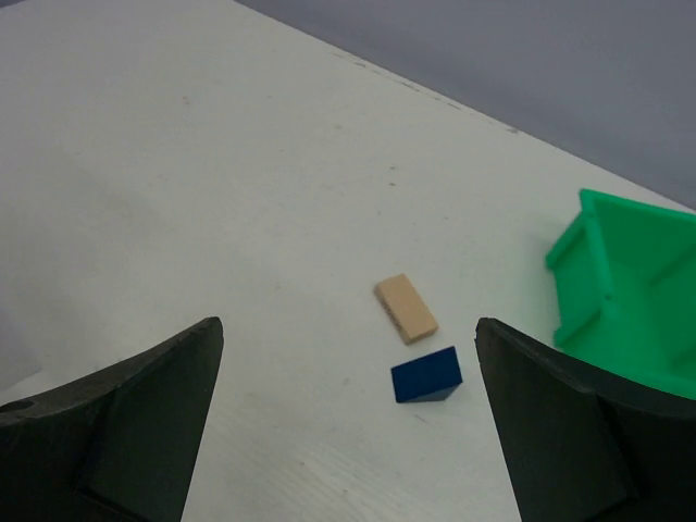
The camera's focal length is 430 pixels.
The tan plank is positioned to the gripper's right.
Relative to my fingers, the green bin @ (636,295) is on my right.
Measured along the approach axis, the fingertips are short of the tan plank by 4.8 inches.
Along the gripper's pointing direction, the green bin lies ahead of the fingertips by 6.7 inches.
